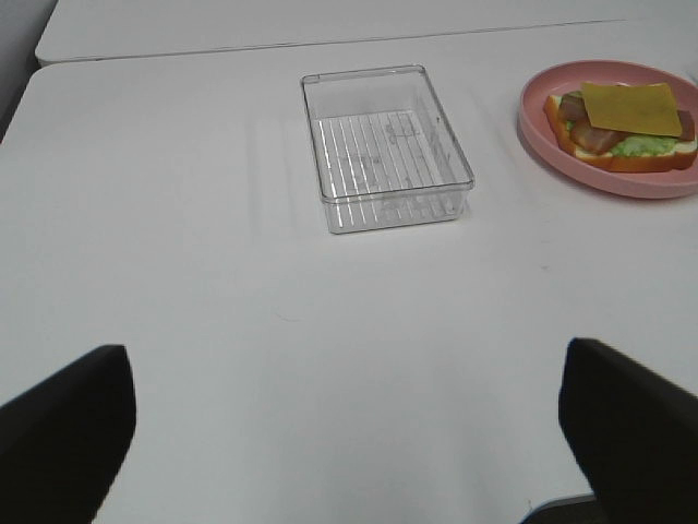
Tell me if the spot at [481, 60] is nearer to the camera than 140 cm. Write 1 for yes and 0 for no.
1

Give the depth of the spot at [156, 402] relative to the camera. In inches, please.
about 14.8 in

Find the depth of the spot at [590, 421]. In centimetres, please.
about 10.9 cm

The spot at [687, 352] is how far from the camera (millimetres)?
about 400 mm

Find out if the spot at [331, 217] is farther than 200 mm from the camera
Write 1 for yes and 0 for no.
1

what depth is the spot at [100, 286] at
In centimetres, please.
about 44.1 cm

